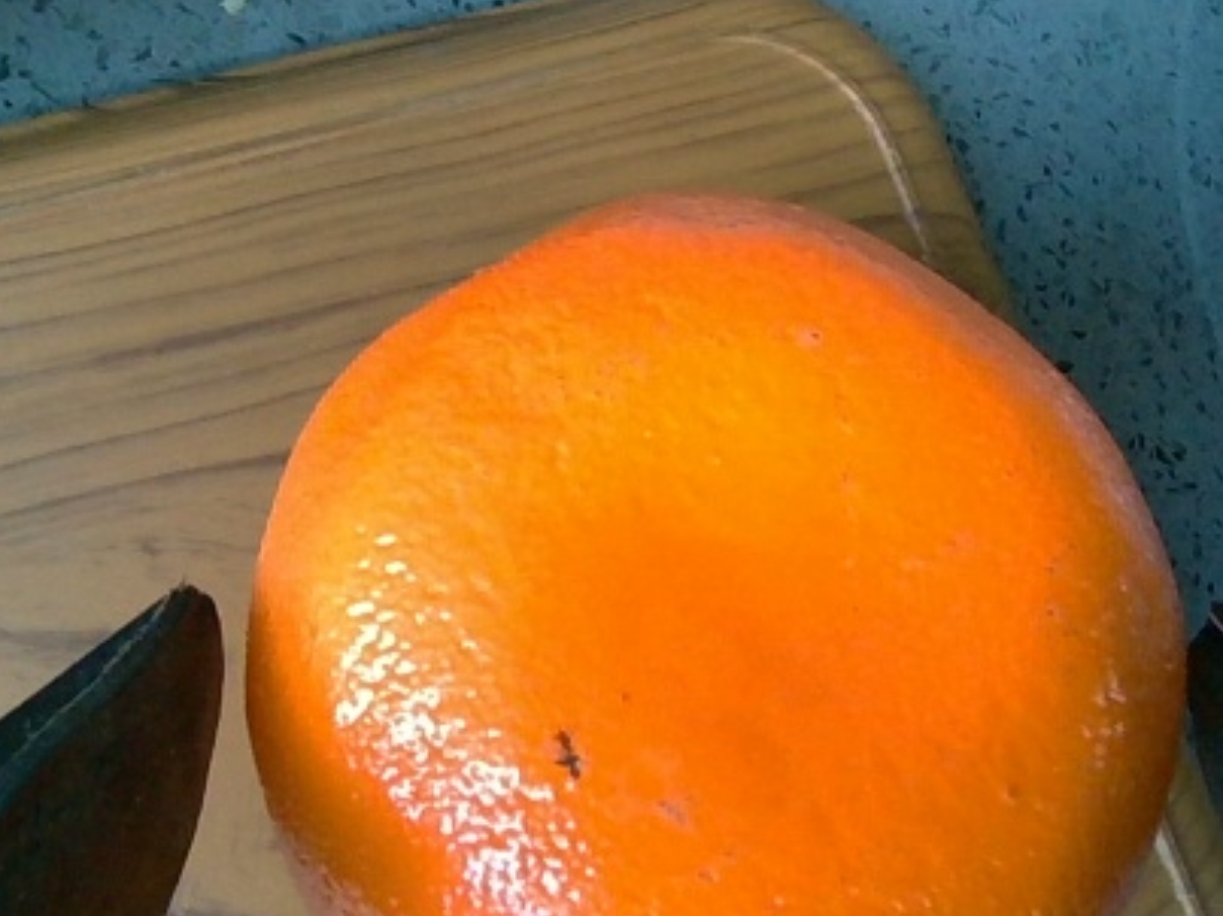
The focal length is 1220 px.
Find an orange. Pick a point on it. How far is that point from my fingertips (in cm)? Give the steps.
Where the fingertips would meet: pixel (696, 633), depth ~ 10.2 cm
Orange: pixel (717, 635), depth ~ 7.6 cm
Forward = object depth - fingertip depth = 7.6 - 10.2 = -2.6 cm
Right of the fingertips ~ -0.1 cm
Down from the fingertips ~ -0.5 cm
Straight-line distance = sqrt(forward**2 + right**2 + down**2) = sqrt((-2.6)**2 + (-0.1)**2 + (-0.5)**2) = 2.6 cm
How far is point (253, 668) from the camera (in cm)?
9.0
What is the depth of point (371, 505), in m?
0.082
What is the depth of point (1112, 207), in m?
0.179
